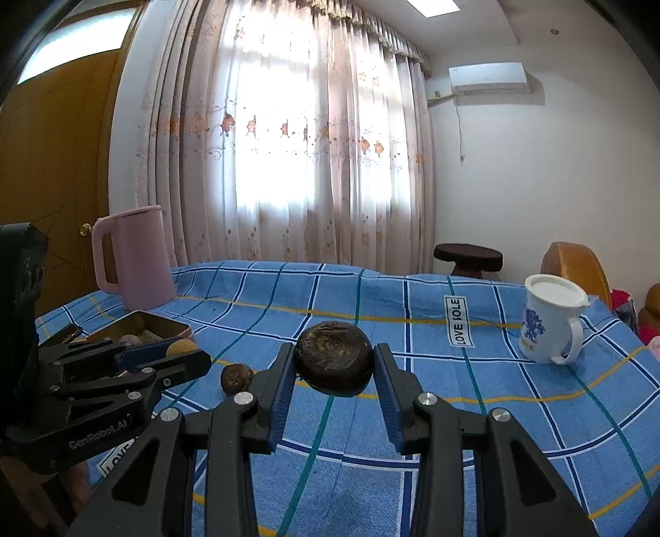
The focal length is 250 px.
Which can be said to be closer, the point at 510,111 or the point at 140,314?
the point at 140,314

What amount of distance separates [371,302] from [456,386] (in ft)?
0.63

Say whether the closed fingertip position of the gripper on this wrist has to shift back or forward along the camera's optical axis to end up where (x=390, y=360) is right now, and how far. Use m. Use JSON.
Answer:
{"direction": "back", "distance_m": 0.028}

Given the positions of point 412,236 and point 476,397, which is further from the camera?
point 412,236

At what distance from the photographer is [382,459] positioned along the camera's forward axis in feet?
0.52

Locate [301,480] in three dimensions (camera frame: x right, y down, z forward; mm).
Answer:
(-22, 142, 142)

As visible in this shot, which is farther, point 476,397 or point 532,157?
point 532,157

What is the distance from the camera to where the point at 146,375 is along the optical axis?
0.10m

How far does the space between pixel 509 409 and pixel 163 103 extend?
1404 millimetres

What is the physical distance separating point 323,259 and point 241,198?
0.61 metres

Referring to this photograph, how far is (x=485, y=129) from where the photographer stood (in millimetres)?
1732

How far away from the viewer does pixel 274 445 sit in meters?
0.07

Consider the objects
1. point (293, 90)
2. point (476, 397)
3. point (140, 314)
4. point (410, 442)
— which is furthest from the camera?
point (293, 90)

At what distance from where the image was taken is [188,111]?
0.82 metres

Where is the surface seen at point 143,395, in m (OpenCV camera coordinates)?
(-0.090, 0.053, 0.087)

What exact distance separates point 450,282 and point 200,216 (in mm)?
1058

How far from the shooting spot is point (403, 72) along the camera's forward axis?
1654mm

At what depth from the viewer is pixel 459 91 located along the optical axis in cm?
170.8

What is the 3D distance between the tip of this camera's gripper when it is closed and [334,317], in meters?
0.26

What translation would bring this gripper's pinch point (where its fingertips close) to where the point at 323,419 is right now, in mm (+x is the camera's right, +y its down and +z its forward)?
(-10, 84, 74)

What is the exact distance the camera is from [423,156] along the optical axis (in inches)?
80.03

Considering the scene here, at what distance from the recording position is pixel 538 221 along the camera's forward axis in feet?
5.33

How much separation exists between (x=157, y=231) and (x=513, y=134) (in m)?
2.60

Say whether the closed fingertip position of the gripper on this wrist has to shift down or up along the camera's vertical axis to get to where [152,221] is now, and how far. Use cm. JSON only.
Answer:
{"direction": "up", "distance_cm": 16.7}

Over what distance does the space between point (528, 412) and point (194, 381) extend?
1.169ft

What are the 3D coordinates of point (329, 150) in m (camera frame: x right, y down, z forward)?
(-0.017, -0.779, 1.325)

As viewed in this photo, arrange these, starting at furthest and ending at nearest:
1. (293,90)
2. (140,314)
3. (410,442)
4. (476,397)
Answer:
(293,90)
(140,314)
(476,397)
(410,442)
